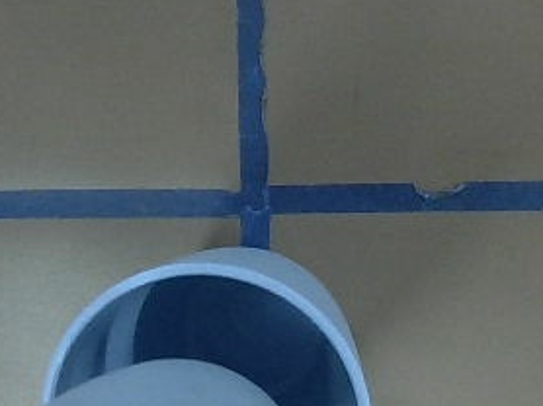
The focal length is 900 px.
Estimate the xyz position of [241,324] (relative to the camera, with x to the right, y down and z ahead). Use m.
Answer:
(-0.010, 0.041, 0.302)

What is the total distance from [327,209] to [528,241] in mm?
68

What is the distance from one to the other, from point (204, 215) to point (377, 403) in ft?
0.290

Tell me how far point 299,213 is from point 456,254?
0.178 feet

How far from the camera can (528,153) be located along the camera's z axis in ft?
0.974

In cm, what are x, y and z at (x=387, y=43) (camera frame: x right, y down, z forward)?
(3.8, -5.2, 29.9)

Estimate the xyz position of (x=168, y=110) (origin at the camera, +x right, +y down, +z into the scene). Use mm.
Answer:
(-35, -31, 308)

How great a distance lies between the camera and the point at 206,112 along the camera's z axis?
307 millimetres

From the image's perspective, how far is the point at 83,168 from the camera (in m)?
0.313

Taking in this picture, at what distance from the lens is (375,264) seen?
0.305 m

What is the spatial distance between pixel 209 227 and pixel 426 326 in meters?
0.082

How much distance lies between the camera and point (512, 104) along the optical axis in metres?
0.296

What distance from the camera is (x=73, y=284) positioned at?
0.317m

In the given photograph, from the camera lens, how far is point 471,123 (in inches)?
11.74

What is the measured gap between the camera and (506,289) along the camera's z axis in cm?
30.1

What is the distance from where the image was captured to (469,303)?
0.994ft

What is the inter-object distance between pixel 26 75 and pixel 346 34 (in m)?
0.109
